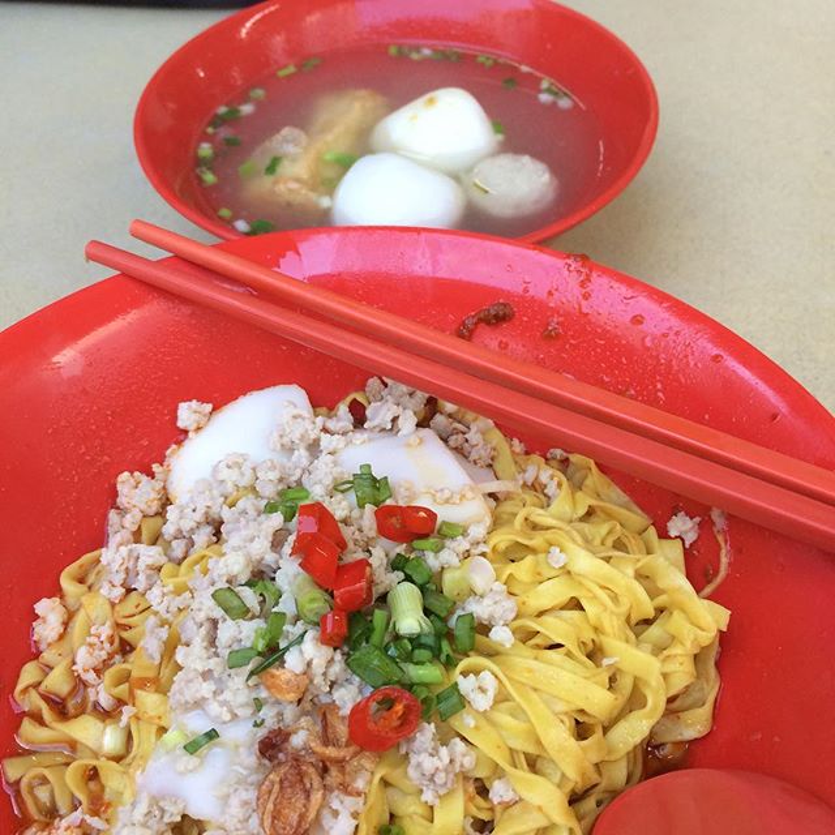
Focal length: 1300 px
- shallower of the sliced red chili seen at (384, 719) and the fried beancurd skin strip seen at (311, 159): The sliced red chili
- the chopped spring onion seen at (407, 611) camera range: 271 millimetres
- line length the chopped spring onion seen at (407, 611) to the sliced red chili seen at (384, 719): 23 millimetres
